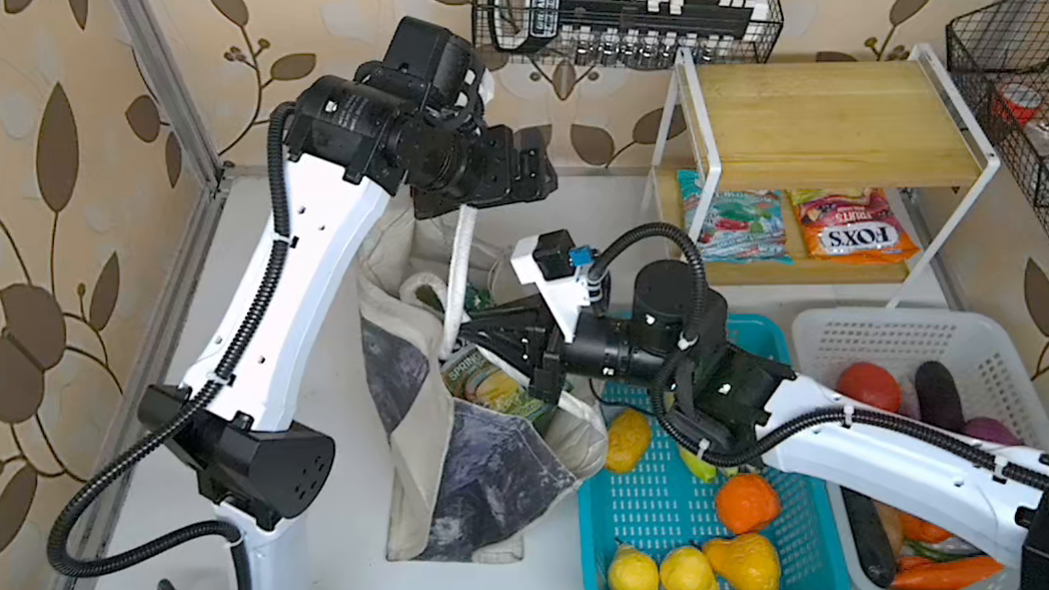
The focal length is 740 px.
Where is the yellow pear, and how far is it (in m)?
(751, 563), 0.781 m
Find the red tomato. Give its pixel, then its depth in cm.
(869, 378), 93.6 cm
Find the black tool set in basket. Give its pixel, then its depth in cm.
(630, 21), 85.2 cm
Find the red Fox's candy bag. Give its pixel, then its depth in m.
(838, 223), 0.914 m
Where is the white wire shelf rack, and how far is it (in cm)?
(776, 164), 77.6 cm
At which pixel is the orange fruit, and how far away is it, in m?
(748, 504), 0.821 m
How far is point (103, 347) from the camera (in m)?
0.976
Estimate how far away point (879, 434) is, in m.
0.512
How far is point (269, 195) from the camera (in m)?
1.208
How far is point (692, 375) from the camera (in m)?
0.577
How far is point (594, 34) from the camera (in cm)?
87.5
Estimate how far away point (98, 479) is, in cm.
42.3
